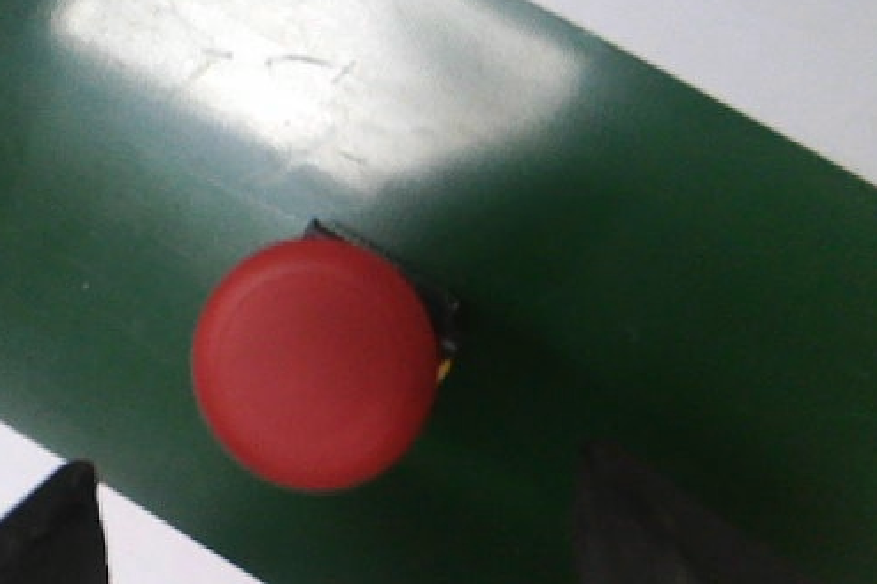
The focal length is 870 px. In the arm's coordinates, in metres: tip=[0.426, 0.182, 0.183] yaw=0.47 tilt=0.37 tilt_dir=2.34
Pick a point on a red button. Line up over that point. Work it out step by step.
Red button: pixel (312, 342)
Where the gripper would land: (361, 496)
Gap right in the image ≈ -0.007 m
Gap up in the image ≈ 0.023 m
Image right, in the arm's axes = (cos(yaw), sin(yaw)) = (cos(0.47), sin(0.47)) = (0.892, 0.453)
Image up, in the arm's axes = (-sin(yaw), cos(yaw)) = (-0.453, 0.892)
Move = gap right × image right + gap up × image up = -0.007 × (0.892, 0.453) + 0.023 × (-0.453, 0.892) = (-0.017, 0.017) m
Target = tip + move = (0.426, 0.182) + (-0.017, 0.017) = (0.409, 0.199) m
Length of the move = √((-0.017)² + 0.017²) = 0.024 m
Lined up already (within 0.02 m)? 0.024 ≥ 0.02, so no
